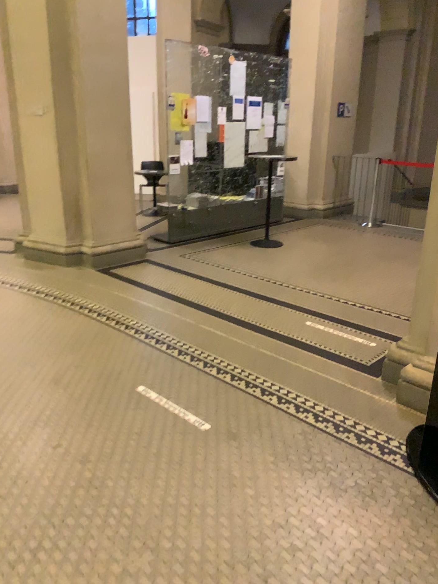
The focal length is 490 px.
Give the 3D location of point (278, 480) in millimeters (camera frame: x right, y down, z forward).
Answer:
(264, 831, 2177)

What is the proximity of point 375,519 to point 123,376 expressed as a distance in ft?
5.49

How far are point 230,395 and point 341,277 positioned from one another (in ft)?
8.32

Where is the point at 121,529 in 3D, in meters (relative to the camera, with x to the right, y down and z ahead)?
(-0.37, 0.91, 1.90)

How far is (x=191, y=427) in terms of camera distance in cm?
255

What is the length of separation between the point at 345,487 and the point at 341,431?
411 mm

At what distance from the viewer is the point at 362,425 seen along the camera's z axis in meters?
2.58

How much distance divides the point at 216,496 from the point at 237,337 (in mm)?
1667

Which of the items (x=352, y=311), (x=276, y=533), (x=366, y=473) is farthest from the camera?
(x=352, y=311)

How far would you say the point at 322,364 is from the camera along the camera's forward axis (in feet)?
10.6

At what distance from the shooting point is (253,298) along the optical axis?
444 centimetres

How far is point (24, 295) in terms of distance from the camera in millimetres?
4356

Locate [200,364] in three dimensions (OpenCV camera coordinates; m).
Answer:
(-0.12, 0.48, 3.23)

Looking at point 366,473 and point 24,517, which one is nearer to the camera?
point 24,517

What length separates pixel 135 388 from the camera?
115 inches

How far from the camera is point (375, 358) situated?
3.29 m

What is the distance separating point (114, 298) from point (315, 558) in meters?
3.02

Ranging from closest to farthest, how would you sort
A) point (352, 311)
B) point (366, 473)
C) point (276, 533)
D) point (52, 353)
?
point (276, 533), point (366, 473), point (52, 353), point (352, 311)

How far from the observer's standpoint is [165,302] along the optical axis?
14.1 ft

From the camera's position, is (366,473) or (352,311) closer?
(366,473)

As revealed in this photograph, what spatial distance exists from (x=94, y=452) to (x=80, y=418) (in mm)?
320

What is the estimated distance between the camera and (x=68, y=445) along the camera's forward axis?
238 centimetres
